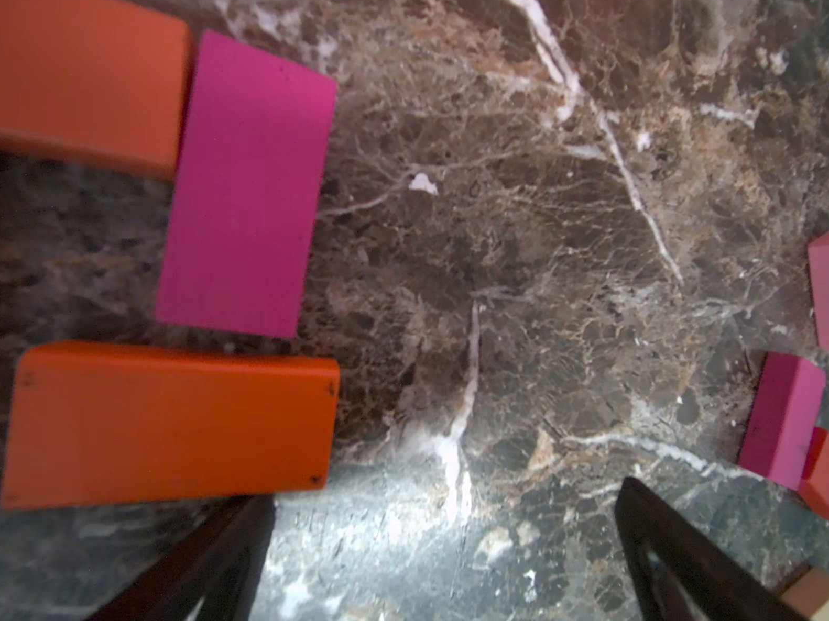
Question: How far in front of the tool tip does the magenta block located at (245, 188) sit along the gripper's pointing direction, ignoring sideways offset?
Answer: Roughly 1.9 cm

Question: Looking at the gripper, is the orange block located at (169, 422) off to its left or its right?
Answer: Left

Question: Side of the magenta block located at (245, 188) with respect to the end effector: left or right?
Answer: Left

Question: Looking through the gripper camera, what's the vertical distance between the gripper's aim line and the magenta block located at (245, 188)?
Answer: 7.3 cm up

